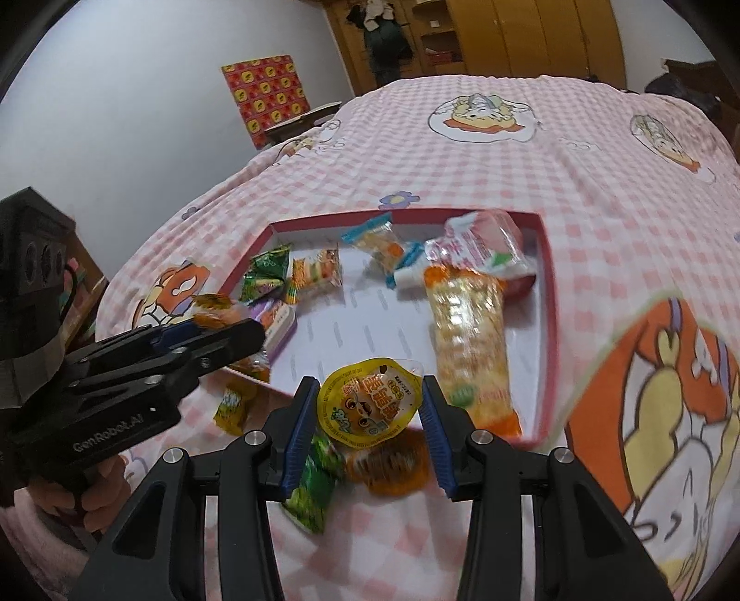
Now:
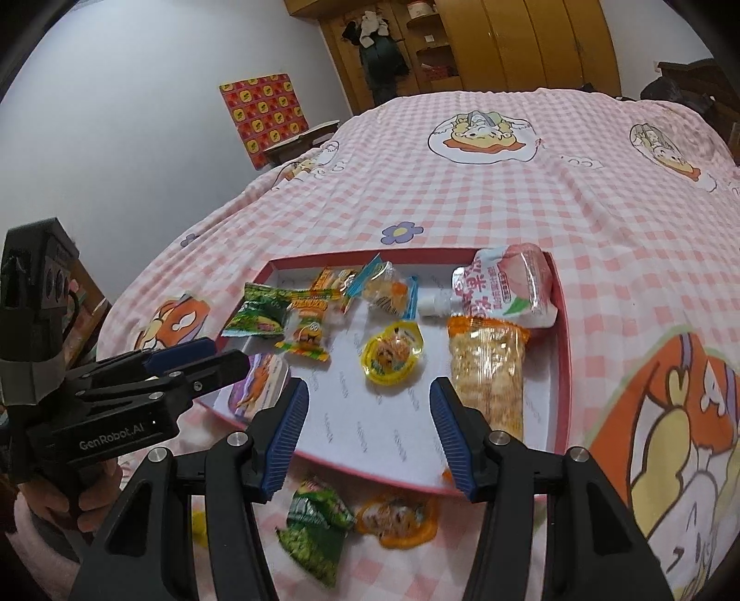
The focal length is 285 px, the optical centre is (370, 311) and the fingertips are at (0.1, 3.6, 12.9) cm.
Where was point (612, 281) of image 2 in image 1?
[601, 247]
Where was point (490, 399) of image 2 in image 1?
[473, 344]
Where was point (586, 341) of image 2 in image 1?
[575, 299]
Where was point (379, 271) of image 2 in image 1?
[375, 226]
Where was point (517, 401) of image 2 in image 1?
[501, 346]
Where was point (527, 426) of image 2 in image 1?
[514, 373]
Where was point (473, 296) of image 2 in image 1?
[453, 258]
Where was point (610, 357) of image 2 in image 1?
[599, 314]
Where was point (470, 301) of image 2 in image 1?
[450, 262]
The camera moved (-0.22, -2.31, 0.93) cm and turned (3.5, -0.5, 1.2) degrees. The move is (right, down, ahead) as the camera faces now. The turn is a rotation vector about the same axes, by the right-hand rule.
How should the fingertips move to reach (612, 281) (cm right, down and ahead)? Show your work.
In image 1: (601, 247)
Lens distortion: too large to triangulate
Depth: about 17.6 cm
Right of the camera: about 20.6 cm
Down from the camera: about -2.6 cm
Offset = (right, down, depth) - fingertips = (20.6, -2.6, 17.6) - (0.1, 3.6, 12.9) = (20.5, -6.2, 4.7) cm
Would closing now pinch that exact spot? no
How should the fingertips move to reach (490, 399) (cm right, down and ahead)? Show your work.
In image 1: (473, 344)
Lens distortion: too large to triangulate
Depth: about 13.6 cm
Right of the camera: about 6.3 cm
Down from the camera: about 4.7 cm
Offset = (right, down, depth) - fingertips = (6.3, 4.7, 13.6) - (0.1, 3.6, 12.9) = (6.2, 1.1, 0.7) cm
Would closing now pinch that exact spot? no
